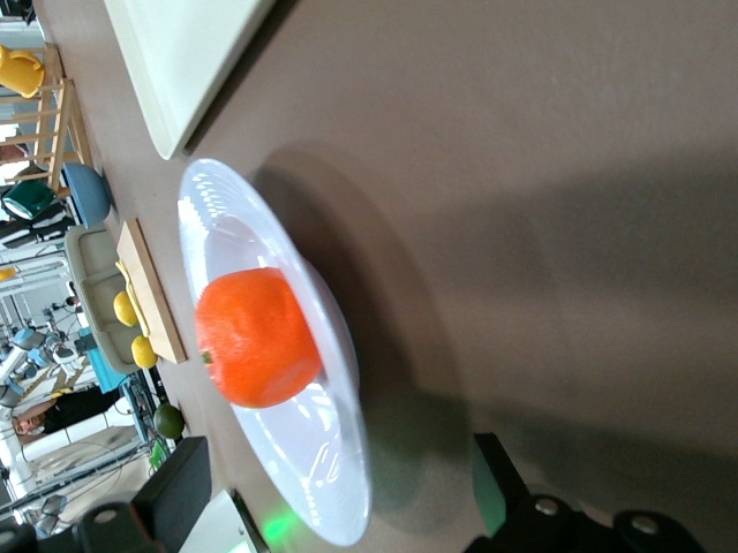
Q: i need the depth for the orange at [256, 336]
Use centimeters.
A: 20.6
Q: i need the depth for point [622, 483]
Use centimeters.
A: 12.3
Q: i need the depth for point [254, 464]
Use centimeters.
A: 53.5
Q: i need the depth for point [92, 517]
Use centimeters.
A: 10.2
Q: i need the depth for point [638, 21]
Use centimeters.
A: 8.8
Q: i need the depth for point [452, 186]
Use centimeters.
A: 14.2
